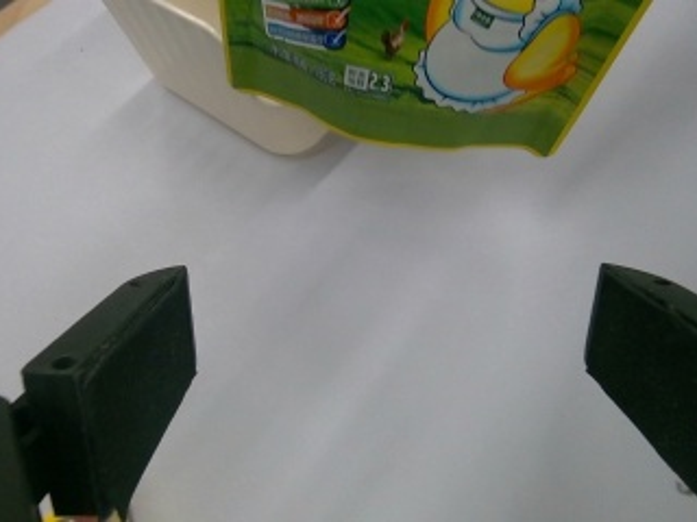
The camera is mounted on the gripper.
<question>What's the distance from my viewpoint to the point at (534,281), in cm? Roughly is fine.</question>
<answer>About 23 cm.</answer>
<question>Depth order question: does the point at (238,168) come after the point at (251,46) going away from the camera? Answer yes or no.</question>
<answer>Yes</answer>
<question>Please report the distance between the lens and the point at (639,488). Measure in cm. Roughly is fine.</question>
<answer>The depth is 19 cm.</answer>
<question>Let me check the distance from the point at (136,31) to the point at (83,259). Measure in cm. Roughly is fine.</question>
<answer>12 cm</answer>
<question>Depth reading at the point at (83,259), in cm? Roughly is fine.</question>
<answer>Close to 25 cm.</answer>
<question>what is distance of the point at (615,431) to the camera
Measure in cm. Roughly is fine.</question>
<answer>Depth: 20 cm.</answer>
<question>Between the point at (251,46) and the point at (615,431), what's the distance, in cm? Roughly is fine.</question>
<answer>Approximately 22 cm.</answer>
